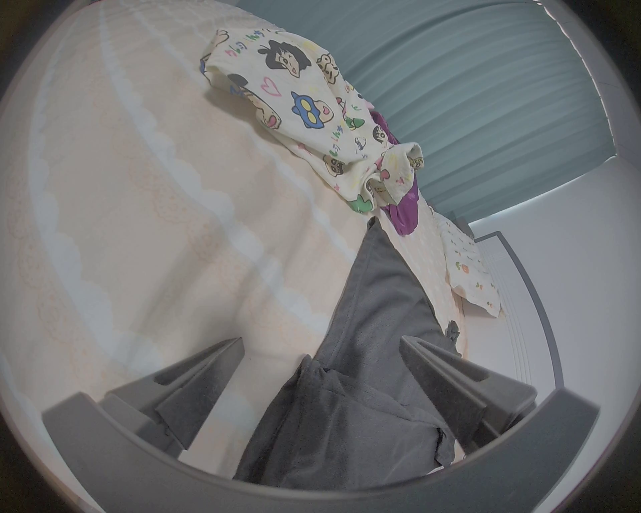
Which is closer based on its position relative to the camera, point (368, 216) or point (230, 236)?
point (230, 236)

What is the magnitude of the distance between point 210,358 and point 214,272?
0.04 m

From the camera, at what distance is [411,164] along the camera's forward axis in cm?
22.1

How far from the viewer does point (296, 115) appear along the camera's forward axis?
0.14 meters

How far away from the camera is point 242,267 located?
0.09m

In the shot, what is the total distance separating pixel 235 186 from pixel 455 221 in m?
1.71

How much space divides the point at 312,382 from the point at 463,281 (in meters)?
0.82

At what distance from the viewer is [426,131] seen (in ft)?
3.32

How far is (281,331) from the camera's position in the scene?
0.10m

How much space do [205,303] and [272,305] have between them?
3.8 centimetres

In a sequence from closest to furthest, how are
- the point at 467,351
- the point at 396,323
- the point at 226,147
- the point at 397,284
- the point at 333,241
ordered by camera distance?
the point at 226,147 → the point at 333,241 → the point at 396,323 → the point at 397,284 → the point at 467,351

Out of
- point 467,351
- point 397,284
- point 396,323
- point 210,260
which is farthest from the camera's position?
point 467,351

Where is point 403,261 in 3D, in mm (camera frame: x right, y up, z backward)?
(128, -6, -249)

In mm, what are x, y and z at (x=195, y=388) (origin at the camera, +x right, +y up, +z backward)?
(-48, -52, -48)

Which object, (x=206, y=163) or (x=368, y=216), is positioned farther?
(x=368, y=216)

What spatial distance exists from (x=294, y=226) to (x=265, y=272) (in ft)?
0.15

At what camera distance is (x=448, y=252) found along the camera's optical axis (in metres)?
0.73

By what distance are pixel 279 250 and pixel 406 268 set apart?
0.677 ft

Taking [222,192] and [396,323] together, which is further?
[396,323]

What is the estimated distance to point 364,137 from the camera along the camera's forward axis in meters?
0.25

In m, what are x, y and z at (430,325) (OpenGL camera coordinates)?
(0.206, -0.127, -0.277)

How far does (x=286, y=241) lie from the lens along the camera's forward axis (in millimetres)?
120

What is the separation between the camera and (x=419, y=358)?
69mm
